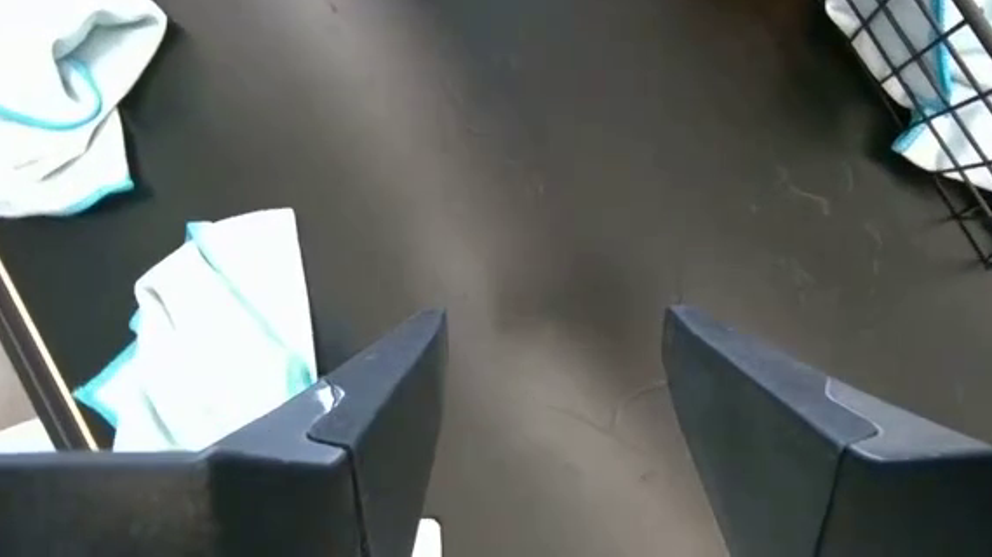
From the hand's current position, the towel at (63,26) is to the left.
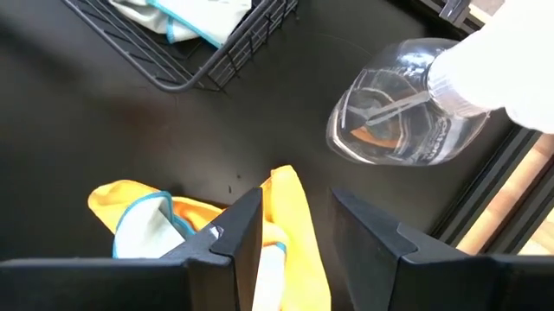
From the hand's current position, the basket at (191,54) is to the left.
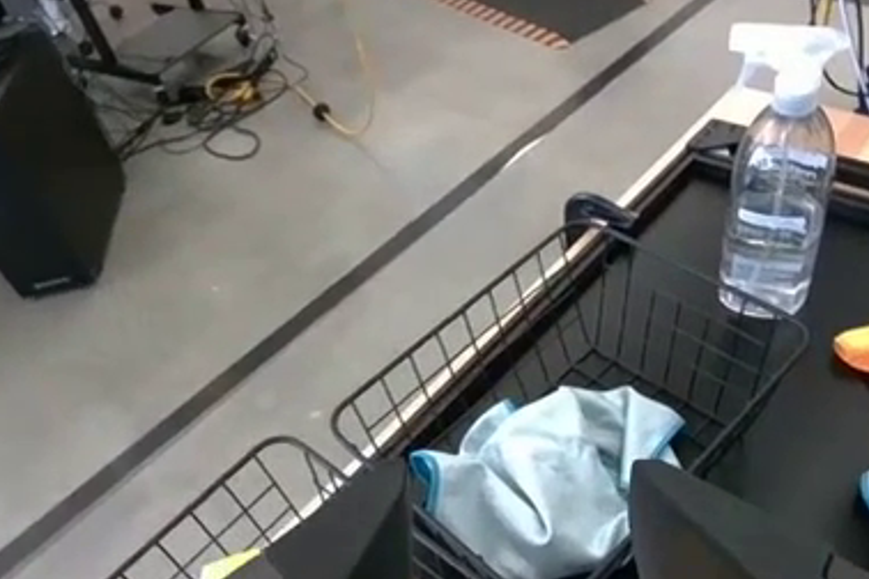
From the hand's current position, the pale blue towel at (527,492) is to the right.
